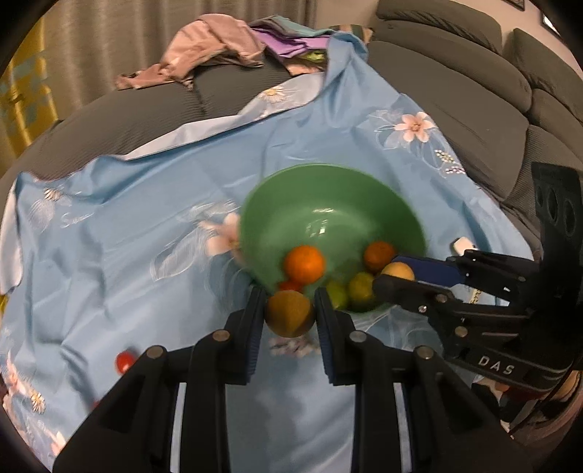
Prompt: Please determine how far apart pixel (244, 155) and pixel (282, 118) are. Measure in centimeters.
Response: approx 15 cm

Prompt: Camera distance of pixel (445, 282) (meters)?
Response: Somewhere near 0.13 m.

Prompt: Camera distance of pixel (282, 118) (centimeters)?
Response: It's about 49 cm away.

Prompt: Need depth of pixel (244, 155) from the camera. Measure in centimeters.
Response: Maybe 43 cm.

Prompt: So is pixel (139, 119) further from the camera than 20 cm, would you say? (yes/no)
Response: yes

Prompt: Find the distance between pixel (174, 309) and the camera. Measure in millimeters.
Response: About 231 mm.

